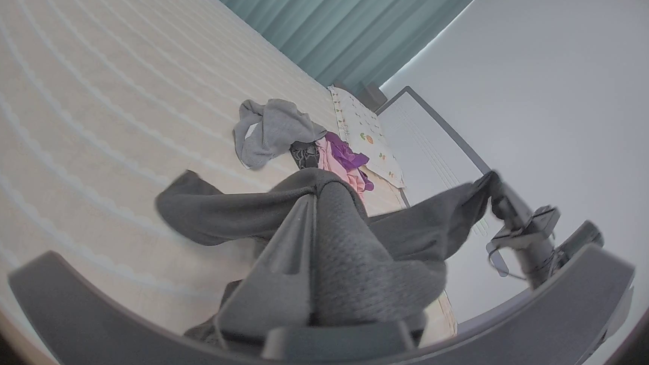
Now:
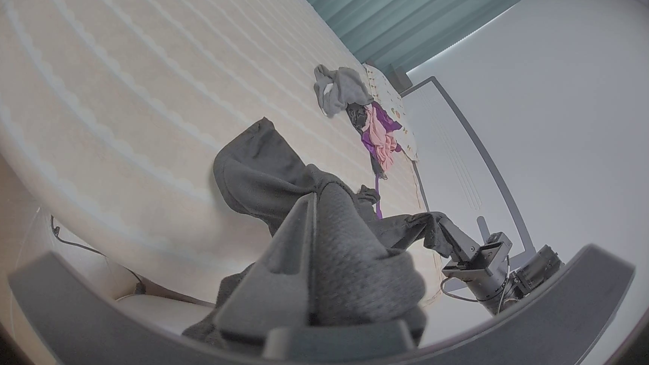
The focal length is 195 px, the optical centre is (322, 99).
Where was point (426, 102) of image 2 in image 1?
[405, 116]
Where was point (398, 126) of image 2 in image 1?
[364, 159]
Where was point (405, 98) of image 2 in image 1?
[381, 116]
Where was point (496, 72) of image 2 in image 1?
[475, 67]
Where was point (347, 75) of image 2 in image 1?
[275, 109]
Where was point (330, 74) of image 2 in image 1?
[259, 110]
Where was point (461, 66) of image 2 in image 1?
[436, 69]
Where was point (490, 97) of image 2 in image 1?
[474, 96]
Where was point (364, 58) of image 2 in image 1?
[330, 80]
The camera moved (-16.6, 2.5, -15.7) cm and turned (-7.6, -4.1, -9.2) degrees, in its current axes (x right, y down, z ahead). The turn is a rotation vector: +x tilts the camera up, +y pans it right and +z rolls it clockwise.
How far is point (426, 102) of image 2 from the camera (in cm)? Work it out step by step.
In image 1: (405, 116)
Lens distortion: too large to triangulate
Depth by eye ≈ 143.1 cm
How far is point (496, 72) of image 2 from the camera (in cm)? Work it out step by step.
In image 1: (475, 67)
Lens distortion: too large to triangulate
Depth by eye ≈ 113.7 cm
